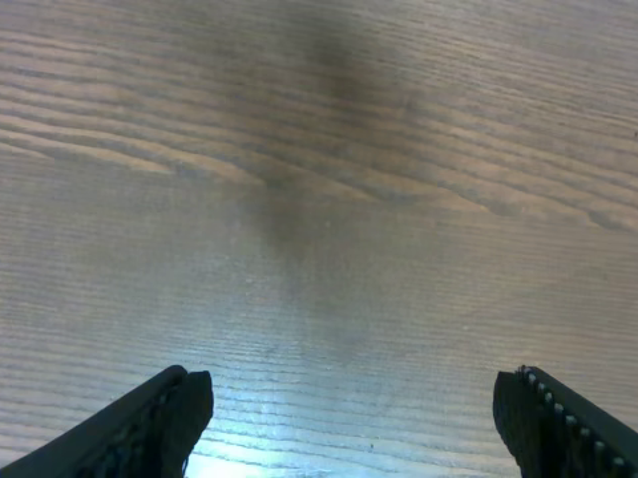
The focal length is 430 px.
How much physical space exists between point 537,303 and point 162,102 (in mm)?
297

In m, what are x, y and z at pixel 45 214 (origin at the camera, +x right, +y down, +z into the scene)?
(-0.171, -0.015, 0.285)

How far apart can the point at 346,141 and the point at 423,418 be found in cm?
19.8

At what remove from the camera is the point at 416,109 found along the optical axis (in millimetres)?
311

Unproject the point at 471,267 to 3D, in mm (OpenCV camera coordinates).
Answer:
(109, 20, 300)

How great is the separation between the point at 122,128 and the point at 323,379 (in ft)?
0.694

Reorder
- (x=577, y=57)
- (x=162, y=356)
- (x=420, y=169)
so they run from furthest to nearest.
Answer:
(x=577, y=57) → (x=420, y=169) → (x=162, y=356)

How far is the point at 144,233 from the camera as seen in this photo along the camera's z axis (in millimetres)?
288

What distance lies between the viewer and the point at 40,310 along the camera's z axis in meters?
0.278

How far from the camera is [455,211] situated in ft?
0.997

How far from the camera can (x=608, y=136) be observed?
0.320m

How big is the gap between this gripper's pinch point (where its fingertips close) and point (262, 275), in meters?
0.200

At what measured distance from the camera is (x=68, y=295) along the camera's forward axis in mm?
280

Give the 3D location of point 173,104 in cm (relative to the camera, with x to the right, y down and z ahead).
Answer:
(-9.7, -9.1, 29.9)

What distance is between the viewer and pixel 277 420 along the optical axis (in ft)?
0.917

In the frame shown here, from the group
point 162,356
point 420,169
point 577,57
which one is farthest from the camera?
point 577,57

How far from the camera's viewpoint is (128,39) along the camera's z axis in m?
0.303

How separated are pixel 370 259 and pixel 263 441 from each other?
136mm

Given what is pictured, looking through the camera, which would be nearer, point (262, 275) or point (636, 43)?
point (262, 275)

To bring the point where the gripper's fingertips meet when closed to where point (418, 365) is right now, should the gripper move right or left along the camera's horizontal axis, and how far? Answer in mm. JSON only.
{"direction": "right", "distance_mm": 61}

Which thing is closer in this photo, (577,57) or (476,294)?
(476,294)

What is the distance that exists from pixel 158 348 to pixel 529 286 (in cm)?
25.6

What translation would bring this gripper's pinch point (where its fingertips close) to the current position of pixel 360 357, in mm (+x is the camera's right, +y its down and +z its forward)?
(21, 46, 193)

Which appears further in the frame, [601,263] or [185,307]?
[601,263]

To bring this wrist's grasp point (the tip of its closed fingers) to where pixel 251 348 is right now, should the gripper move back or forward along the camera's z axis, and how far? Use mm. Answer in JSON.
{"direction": "forward", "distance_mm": 189}

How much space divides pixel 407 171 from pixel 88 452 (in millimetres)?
271

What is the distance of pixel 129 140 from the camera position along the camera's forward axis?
0.294 m
